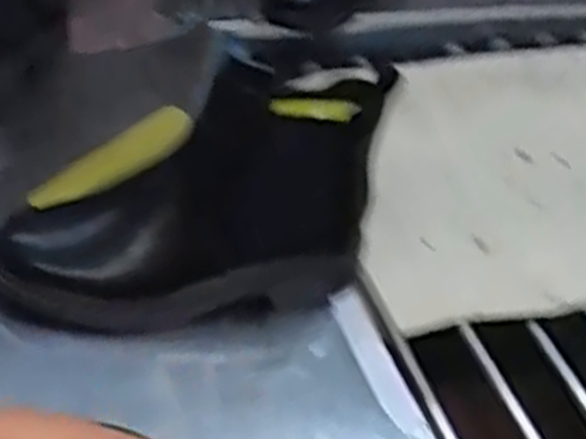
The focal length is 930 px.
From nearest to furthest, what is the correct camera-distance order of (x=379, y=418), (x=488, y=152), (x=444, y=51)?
1. (x=379, y=418)
2. (x=488, y=152)
3. (x=444, y=51)

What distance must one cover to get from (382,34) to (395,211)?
251mm

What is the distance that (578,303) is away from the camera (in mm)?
791

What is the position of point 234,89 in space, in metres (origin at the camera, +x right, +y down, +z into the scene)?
(-0.038, -0.083, 0.594)

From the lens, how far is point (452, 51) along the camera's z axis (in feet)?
3.47

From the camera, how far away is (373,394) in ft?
2.03

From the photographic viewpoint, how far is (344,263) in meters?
0.66

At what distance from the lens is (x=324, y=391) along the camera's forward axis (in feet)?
2.06

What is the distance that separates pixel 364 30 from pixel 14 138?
40.4 centimetres

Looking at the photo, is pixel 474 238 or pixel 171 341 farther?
pixel 474 238

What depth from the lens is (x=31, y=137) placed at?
806 millimetres

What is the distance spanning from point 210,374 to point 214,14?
49.8cm

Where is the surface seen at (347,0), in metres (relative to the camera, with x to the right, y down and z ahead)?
(0.056, -0.231, 0.989)

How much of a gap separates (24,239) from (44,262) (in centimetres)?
2.2

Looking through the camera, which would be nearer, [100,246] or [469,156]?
[100,246]

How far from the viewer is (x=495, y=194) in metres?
0.88

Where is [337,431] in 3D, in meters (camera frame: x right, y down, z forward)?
(0.028, 0.138, 0.615)

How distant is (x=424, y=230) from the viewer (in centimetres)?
86.6

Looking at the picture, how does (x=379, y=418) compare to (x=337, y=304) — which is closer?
(x=379, y=418)

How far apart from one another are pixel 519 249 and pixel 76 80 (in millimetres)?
411

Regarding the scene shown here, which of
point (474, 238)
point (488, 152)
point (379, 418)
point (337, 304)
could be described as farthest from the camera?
point (488, 152)

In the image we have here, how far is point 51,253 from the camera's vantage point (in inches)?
25.01

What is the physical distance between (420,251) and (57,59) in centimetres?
36.0
